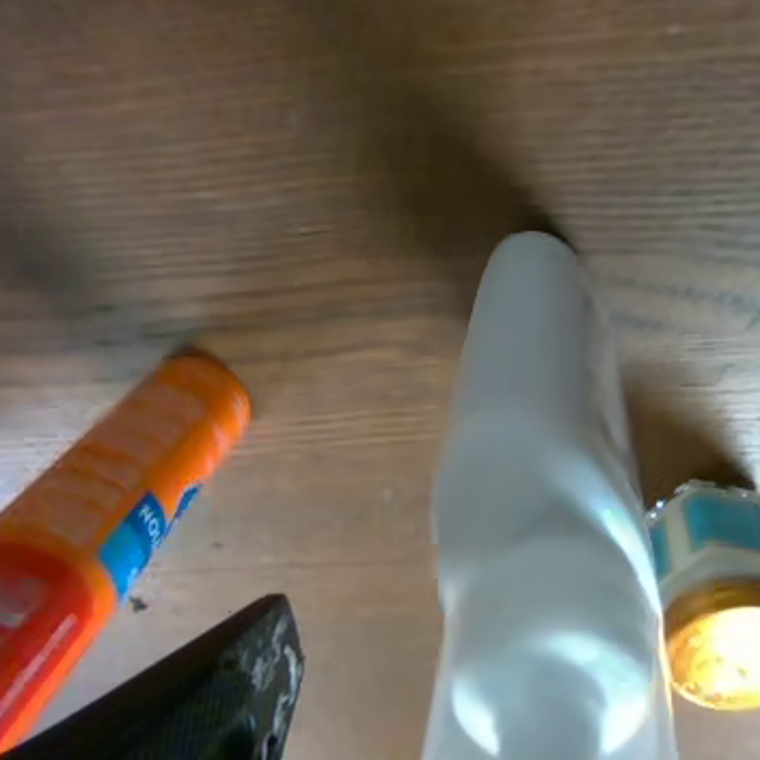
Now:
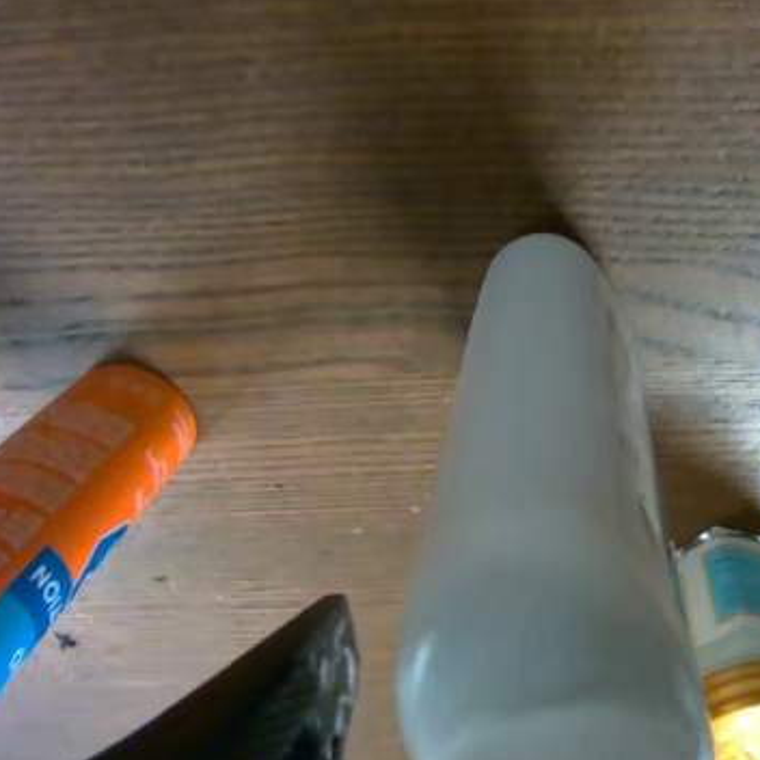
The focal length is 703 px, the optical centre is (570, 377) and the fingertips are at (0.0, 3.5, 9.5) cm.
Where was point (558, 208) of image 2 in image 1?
[542, 210]
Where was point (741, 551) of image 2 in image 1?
[714, 498]
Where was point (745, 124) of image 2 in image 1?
[689, 136]
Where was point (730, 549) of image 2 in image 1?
[705, 496]
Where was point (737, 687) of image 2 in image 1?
[705, 599]
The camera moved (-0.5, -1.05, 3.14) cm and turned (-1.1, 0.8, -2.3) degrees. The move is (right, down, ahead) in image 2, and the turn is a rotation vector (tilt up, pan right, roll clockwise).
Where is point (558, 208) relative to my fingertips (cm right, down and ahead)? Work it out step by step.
Same point in image 1: (542, 210)
Lens distortion: small
With the camera's turn undone = (542, 210) rotated by (1.1, -0.8, 2.3) degrees = (539, 194)
Parallax in x = 539 - 558 = -19 px
Pixels from centre = 539 - 570 = -31 px
Depth = (focal length * move right - pixels from centre * move ahead) / parallax = (703 * (-0.5) - (-31) * 3.14) / (-19) = (-351.5 - (-97.34)) / (-19) = -254.16 / (-19) = 13.4 cm
Right of the camera = (x - centre x) * depth / focal length = (558 - 570) * 13.4 / 703 = -0.2 cm
Down from the camera = (y - centre y) * depth / focal length = (208 - 377) * 13.4 / 703 = -3.2 cm
Offset = (right, down, depth) - fingertips = (-0.2, -3.2, 13.4) - (0.0, 3.5, 9.5) = (-0.2, -6.7, 3.9) cm
Between the fingers? no
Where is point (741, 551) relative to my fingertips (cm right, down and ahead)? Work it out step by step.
Same point in image 1: (714, 498)
Lens distortion: small
With the camera's turn undone = (714, 498) rotated by (1.1, -0.8, 2.3) degrees = (699, 489)
Parallax in y = 489 - 551 = -62 px
Pixels from centre = 489 - 377 = 112 px
Depth = (focal length * move down - pixels from centre * move ahead) / parallax = (703 * (-1.05) - 112 * 3.14) / (-62) = (-738.15 - 351.68) / (-62) = -1089.83 / (-62) = 17.6 cm
Right of the camera = (x - centre x) * depth / focal length = (741 - 570) * 17.6 / 703 = 4.3 cm
Down from the camera = (y - centre y) * depth / focal length = (551 - 377) * 17.6 / 703 = 4.4 cm
Offset = (right, down, depth) - fingertips = (4.3, 4.4, 17.6) - (0.0, 3.5, 9.5) = (4.3, 0.9, 8.1) cm
Between the fingers? no
